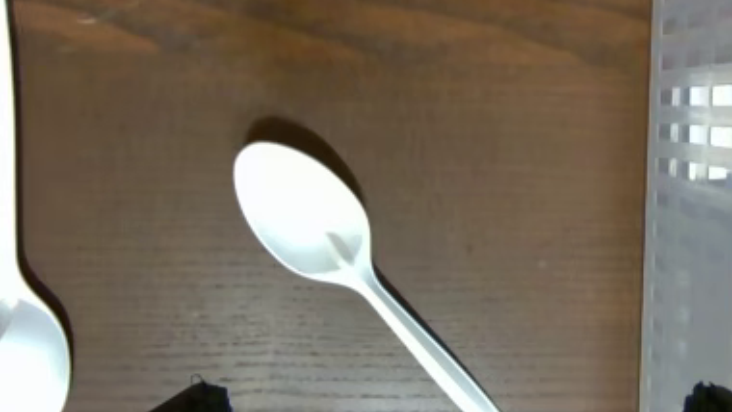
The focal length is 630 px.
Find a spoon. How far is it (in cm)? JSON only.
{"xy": [303, 212], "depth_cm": 23.6}
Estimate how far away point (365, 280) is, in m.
0.249
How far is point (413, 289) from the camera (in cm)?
25.8
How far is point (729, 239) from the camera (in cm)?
20.8
